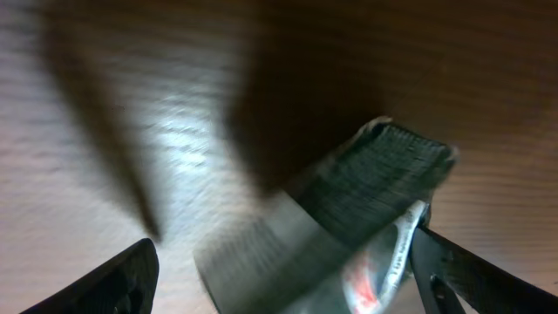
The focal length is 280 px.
Distance of the surface at [108, 154] relative to the surface at [141, 56] in metres? Leave out the unit.
0.03
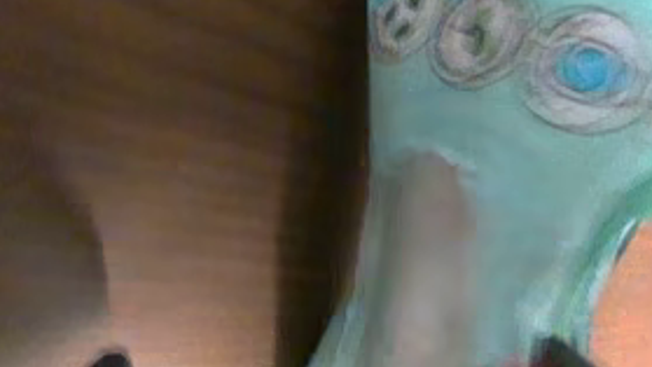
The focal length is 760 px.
Distance of the surface at [96, 330] relative to the surface at [146, 358] in metres? Leave out the unit.
0.01
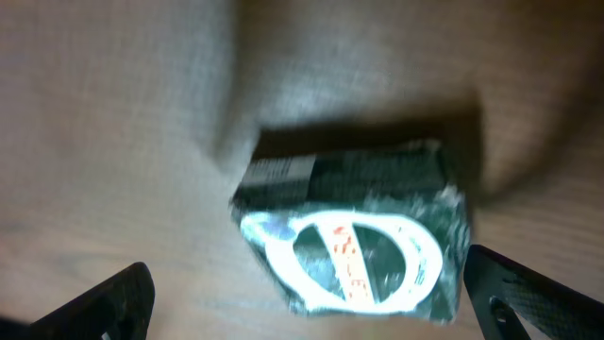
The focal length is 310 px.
Distance of the surface at [587, 274] relative to the surface at [528, 232] in metres? Leave out the unit.
0.03
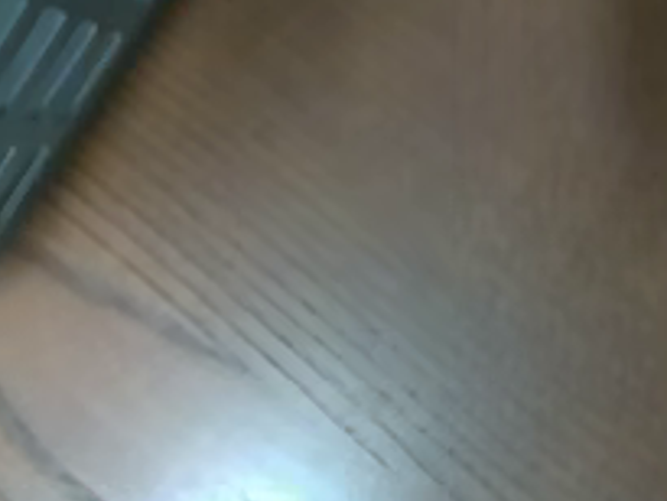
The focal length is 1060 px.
Distance of the surface at [518, 245] relative to the surface at [535, 346] in metres? Leave out the unit.
0.03
